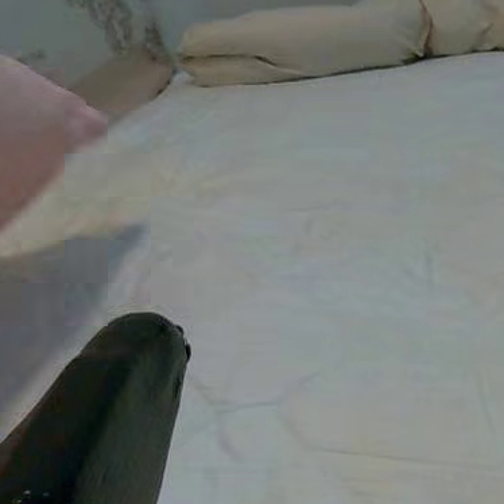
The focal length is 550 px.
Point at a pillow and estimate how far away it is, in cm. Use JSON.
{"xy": [316, 41], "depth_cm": 101.4}
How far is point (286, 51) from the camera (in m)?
1.03
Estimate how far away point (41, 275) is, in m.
0.50
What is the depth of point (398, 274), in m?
0.42
